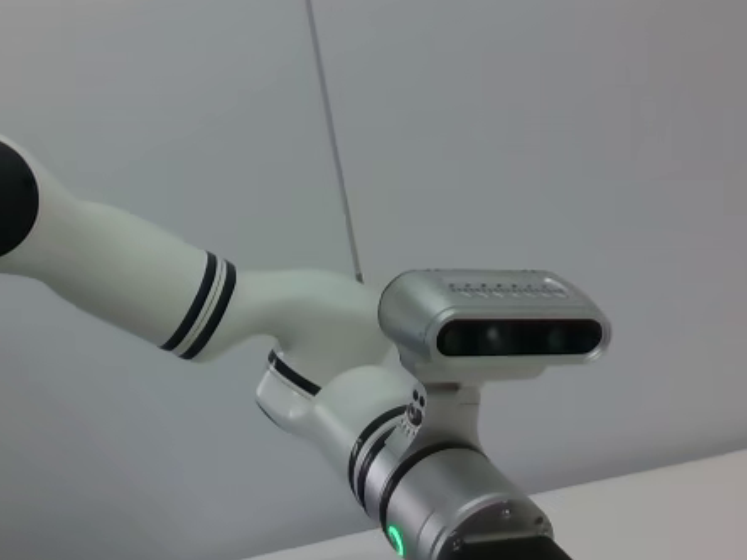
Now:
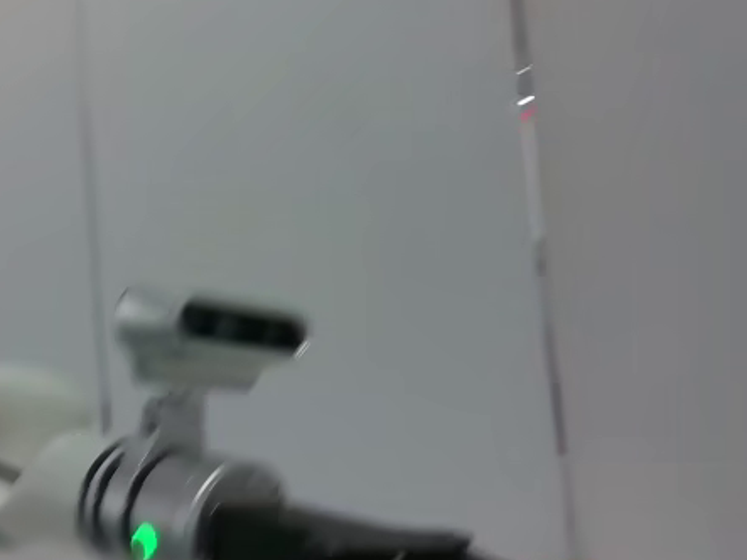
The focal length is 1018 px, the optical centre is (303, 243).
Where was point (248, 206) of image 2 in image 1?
[481, 73]
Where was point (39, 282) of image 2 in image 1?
[285, 170]
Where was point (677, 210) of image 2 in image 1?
out of view
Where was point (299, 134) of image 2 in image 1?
out of view
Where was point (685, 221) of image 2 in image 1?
out of view
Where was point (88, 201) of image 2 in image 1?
[322, 87]
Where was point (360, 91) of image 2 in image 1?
out of view
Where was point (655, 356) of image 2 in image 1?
out of view
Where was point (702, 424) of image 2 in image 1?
out of view
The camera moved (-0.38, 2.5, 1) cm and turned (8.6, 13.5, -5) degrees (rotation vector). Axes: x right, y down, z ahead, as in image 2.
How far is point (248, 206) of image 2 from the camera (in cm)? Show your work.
In image 1: (481, 73)
Lens distortion: small
Without the rotation = (481, 73) rotated by (-8.6, -13.5, 5) degrees = (246, 234)
Disparity in y = 234 - 206 = 28 px
Pixels from centre = 234 - 243 = -9 px
Depth = (focal length * move down - pixels from centre * move ahead) / disparity = (1018 * 2.5 - (-9) * 1) / 28 = (2545 - (-9)) / 28 = 2554 / 28 = 91.2 cm
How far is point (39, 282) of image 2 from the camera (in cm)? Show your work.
In image 1: (285, 170)
Lens distortion: small
Without the rotation = (285, 170) rotated by (-8.6, -13.5, 5) degrees = (39, 312)
Disparity in y = 312 - 282 = 30 px
Pixels from centre = 312 - 243 = 69 px
Depth = (focal length * move down - pixels from centre * move ahead) / disparity = (1018 * 2.5 - 69 * 1) / 30 = (2545 - 69) / 30 = 2476 / 30 = 82.5 cm
